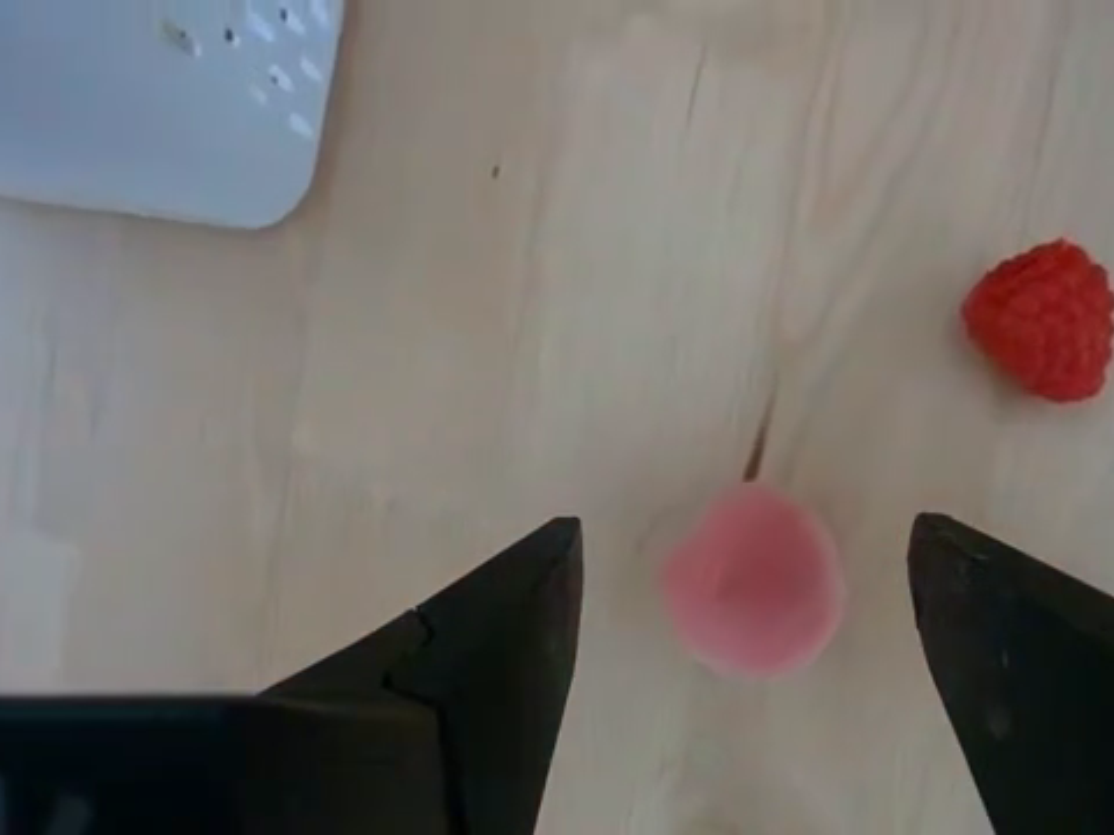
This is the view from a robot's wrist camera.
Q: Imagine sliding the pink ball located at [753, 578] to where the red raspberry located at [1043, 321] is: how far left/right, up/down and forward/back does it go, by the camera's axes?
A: right: 48 mm, up: 43 mm, back: 3 mm
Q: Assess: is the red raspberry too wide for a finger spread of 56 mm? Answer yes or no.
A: no
